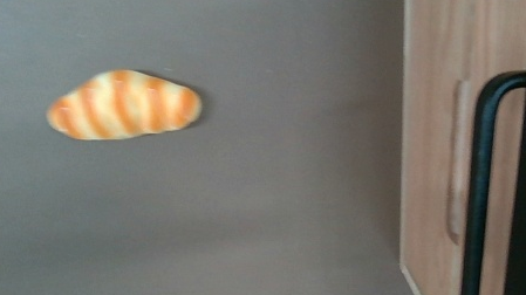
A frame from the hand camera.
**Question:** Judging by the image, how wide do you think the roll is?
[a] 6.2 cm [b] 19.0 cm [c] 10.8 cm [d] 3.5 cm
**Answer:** a

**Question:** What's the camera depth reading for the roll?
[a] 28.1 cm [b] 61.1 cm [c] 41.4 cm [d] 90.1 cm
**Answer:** c

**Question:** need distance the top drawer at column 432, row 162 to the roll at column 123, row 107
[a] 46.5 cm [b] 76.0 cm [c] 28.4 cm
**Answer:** c

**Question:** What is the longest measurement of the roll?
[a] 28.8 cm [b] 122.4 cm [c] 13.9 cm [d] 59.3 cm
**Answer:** c

